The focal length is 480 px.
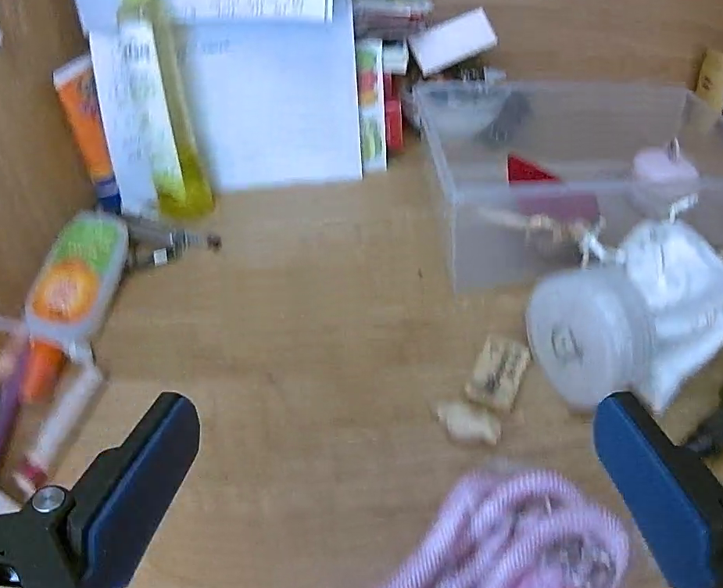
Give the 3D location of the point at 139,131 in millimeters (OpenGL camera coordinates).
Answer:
(-167, 117, -315)

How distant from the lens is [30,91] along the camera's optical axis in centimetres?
26.5

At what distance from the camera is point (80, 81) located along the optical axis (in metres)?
0.30

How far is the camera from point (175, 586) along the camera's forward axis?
167mm

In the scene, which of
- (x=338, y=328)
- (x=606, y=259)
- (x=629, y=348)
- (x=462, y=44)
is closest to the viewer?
(x=629, y=348)

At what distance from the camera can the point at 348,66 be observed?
1.063 ft

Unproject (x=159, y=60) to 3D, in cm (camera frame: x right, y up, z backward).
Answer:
(-14.0, 15.4, -27.6)

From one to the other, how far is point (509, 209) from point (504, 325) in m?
0.07

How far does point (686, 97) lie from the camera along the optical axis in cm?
33.0

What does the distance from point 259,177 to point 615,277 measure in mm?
292

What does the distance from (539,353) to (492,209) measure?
0.08 metres

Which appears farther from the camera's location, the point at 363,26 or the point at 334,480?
the point at 363,26

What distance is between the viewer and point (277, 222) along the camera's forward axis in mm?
352

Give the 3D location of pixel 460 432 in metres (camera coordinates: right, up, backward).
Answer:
(0.044, -0.063, -0.208)

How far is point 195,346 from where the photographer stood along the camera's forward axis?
10.50 inches

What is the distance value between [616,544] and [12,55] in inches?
17.15

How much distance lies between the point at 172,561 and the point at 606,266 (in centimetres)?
23.7

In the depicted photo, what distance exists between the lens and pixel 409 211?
350 millimetres

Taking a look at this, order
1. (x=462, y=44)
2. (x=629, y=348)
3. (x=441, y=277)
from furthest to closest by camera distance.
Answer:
1. (x=462, y=44)
2. (x=441, y=277)
3. (x=629, y=348)

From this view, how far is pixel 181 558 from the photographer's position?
17.7 cm

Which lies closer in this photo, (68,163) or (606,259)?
(606,259)

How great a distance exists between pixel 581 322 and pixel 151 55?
30.3 centimetres

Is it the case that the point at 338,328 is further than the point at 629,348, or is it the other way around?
the point at 338,328
